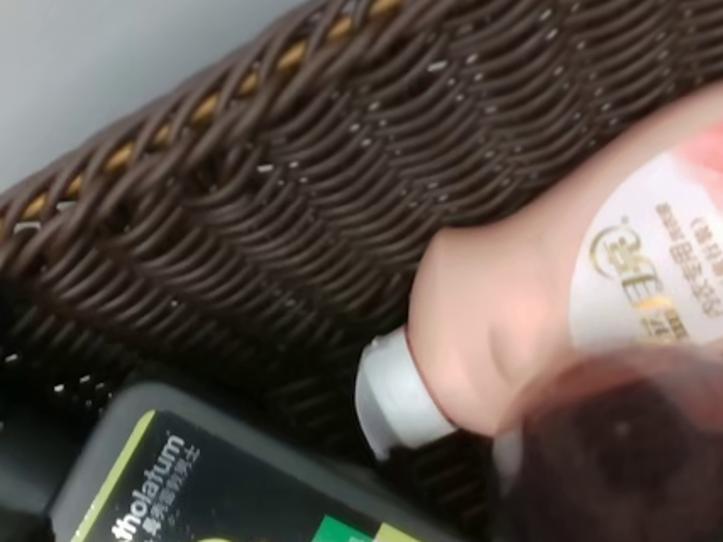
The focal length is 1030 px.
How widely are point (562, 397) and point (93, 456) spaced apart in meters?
0.10

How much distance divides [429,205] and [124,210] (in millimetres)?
72

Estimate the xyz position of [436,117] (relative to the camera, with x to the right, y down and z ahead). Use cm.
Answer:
(1.6, -3.2, 21.8)

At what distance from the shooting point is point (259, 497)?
0.21m

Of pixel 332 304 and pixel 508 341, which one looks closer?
pixel 508 341

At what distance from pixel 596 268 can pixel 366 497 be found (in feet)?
0.23

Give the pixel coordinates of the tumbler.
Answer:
(639, 525)

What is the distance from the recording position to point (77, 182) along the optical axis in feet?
0.68

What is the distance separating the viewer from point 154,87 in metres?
0.27

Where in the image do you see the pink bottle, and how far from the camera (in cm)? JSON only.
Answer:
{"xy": [622, 261], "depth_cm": 22.3}

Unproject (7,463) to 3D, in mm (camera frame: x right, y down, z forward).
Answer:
(-72, 39, 210)

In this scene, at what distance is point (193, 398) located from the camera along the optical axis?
0.21 m

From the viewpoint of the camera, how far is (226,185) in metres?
0.21

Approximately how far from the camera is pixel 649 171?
22.2 centimetres

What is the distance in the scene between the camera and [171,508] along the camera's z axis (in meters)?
0.21

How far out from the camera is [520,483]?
0.20 m

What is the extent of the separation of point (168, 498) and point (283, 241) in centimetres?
6.3

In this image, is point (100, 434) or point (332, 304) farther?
point (332, 304)

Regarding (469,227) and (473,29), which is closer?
(473,29)
